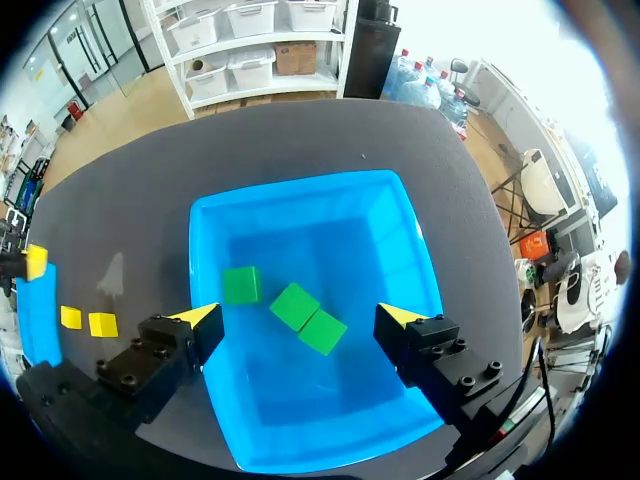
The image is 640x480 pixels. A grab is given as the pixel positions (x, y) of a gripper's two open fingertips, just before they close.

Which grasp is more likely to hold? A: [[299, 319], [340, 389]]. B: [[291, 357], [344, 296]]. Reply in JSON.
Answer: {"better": "B", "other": "finger_hits_object"}

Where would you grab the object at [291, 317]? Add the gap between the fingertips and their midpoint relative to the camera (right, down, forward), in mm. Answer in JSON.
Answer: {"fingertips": [[288, 338], [327, 296]], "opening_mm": 52, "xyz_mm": [1, 75, 178]}

